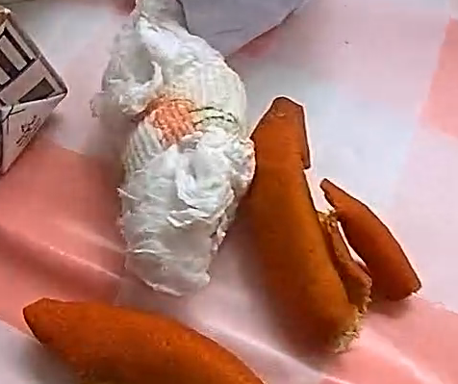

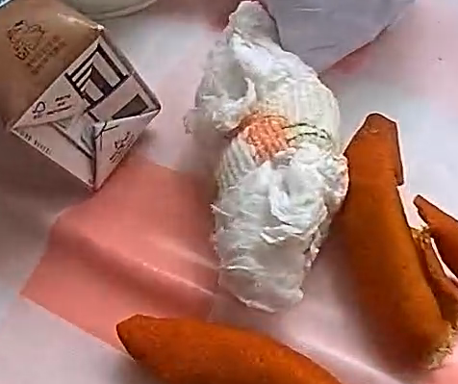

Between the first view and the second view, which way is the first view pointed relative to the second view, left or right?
right
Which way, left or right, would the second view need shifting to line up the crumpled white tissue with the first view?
left
